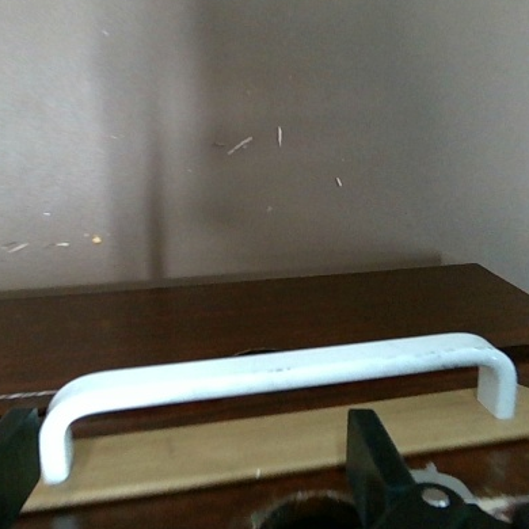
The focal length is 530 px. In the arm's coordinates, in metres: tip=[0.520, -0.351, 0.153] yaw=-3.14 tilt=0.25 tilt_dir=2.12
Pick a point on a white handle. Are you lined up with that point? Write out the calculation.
White handle: at (145, 387)
Spot straight below the gripper: (191, 404)
Gap right in the image ~ -0.014 m
Gap up in the image ~ 0.008 m
Image right, in the arm's axes = (cos(yaw), sin(yaw)) = (cos(-3.14), sin(-3.14)) = (-1.000, -0.002)
Image up, in the arm's axes = (-sin(yaw), cos(yaw)) = (0.002, -1.000)
Move = gap right * image right + gap up * image up = -0.014 * (-1.000, -0.002) + 0.008 * (0.002, -1.000) = (0.014, -0.008) m
New position = tip + move = (0.520, -0.351) + (0.014, -0.008) = (0.534, -0.359) m
Length of the move = sqrt(0.014**2 + (-0.008)**2) = 0.016 m
Lined up (within 0.02 m)? 0.016 < 0.02, so yes
